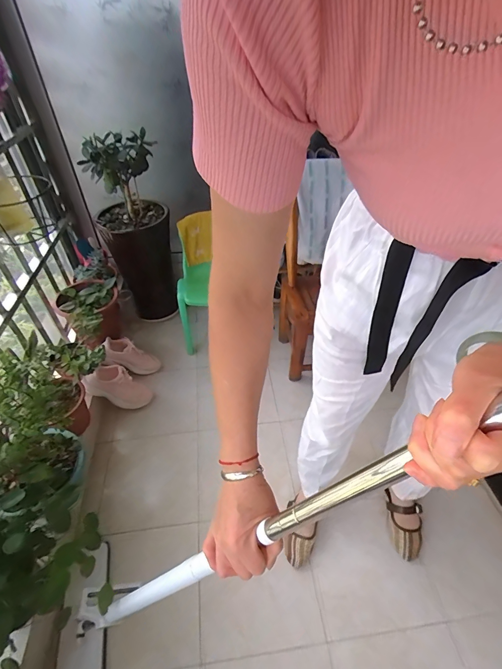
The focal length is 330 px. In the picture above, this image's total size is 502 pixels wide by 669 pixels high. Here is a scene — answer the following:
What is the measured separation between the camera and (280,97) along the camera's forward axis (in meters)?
0.194

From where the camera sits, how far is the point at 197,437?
117.8cm

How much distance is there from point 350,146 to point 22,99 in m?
1.499

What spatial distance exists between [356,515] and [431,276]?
823mm

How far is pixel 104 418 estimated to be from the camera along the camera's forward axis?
1.176m

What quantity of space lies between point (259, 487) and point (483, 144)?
37.5 centimetres

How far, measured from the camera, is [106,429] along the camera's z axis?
3.839 feet

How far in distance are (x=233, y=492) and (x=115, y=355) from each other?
100.7 centimetres

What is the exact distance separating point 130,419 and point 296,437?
60.7 centimetres

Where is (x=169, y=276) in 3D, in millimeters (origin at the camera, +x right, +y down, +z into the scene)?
(-403, -284, 1631)

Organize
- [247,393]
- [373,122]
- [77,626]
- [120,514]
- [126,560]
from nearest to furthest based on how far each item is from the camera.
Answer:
[373,122]
[247,393]
[77,626]
[126,560]
[120,514]

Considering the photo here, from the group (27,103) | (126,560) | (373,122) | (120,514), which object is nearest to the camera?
(373,122)

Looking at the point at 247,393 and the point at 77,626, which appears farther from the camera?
the point at 77,626

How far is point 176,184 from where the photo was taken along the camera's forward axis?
1.422 metres

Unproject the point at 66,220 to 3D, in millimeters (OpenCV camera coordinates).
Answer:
(-730, -453, 1311)

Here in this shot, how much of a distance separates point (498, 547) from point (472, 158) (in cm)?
113.9

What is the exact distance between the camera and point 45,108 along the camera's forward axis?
1276mm

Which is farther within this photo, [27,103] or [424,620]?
[27,103]

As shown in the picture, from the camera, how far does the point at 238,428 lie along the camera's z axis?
389 mm

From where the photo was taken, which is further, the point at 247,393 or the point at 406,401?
the point at 406,401

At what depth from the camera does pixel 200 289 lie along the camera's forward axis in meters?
1.333

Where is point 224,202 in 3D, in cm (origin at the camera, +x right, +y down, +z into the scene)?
(-2.4, -12.0, 30.3)

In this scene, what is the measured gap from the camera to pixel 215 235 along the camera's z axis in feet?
1.054
